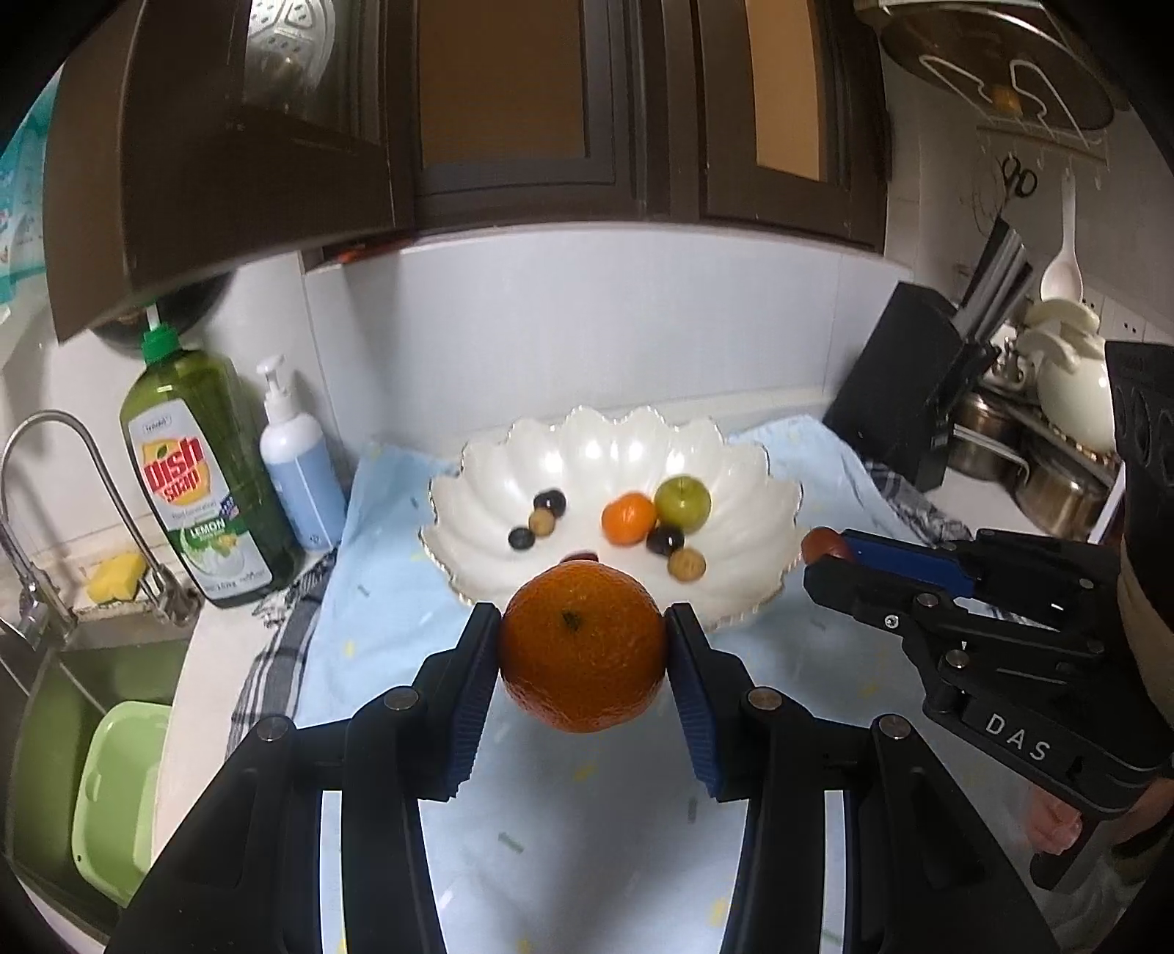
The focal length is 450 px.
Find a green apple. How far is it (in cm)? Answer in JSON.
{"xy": [682, 501], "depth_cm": 35.2}
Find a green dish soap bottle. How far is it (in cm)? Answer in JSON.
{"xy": [226, 485], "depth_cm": 26.8}
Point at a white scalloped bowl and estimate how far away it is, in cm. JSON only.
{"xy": [596, 459], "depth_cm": 43.3}
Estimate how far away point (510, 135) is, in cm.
39.5
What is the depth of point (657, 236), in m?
0.37
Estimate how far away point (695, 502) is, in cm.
35.2
